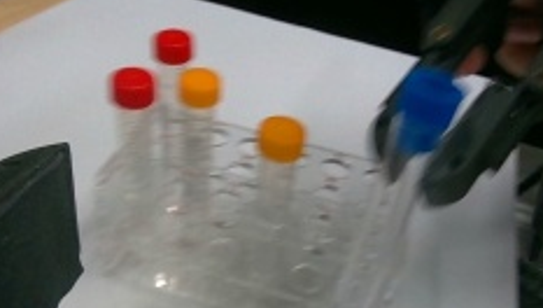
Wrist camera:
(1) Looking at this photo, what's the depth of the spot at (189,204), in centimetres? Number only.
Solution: 24.9
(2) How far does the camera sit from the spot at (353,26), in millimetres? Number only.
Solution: 1064
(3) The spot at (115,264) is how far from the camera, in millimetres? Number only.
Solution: 285
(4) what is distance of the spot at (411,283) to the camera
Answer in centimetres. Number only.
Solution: 31.3
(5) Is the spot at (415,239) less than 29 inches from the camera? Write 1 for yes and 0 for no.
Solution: 1
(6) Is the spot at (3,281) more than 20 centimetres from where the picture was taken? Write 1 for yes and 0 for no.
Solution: 0
